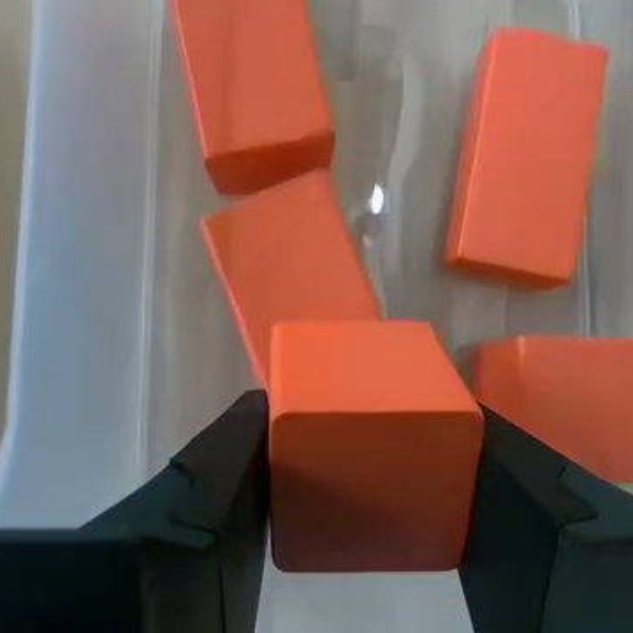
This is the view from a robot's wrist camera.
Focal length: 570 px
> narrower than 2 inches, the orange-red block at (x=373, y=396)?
yes
